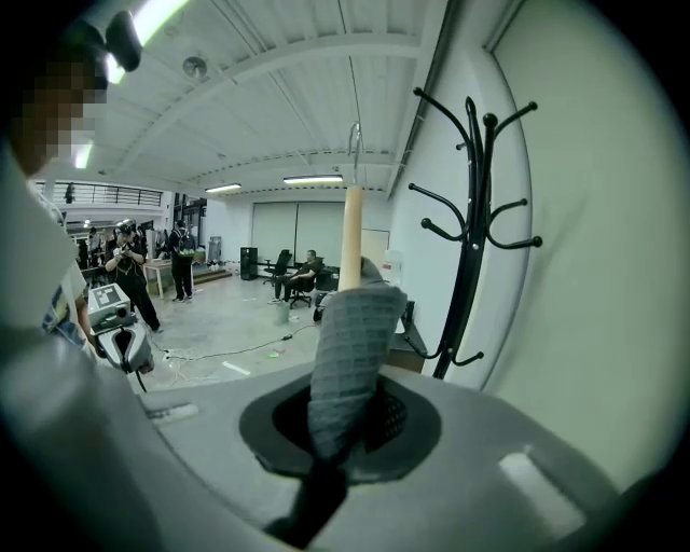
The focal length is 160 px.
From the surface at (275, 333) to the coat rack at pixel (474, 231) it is 2.42 metres.
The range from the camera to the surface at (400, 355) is 0.87 metres.
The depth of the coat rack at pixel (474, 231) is 0.27 metres.
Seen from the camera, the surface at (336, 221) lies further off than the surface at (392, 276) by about 2.25 metres.
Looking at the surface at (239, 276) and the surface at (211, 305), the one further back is the surface at (239, 276).
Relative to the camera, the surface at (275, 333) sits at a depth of 2.12 metres.
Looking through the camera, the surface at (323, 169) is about 3.03 metres away.
